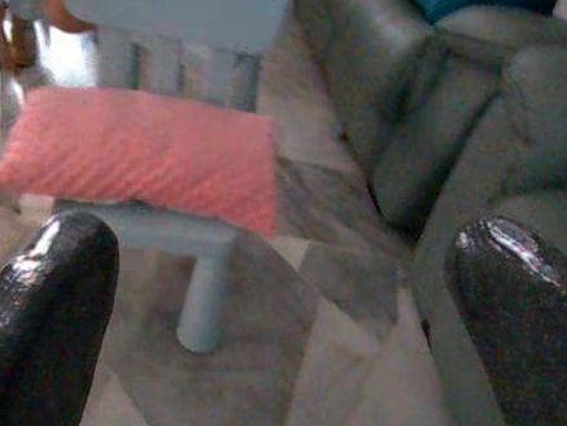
distance from the surface at <271, 144> to the surface at <426, 140>: 15.7 inches
sensor-to-surface at <29, 182> distance: 27.5 inches
farther object (the surface at <271, 144> | the surface at <426, 140>): The surface at <426, 140>
lens-to-surface at <270, 304> distance: 41.7 inches
the surface at <497, 283> distance from viewpoint: 3.5 inches
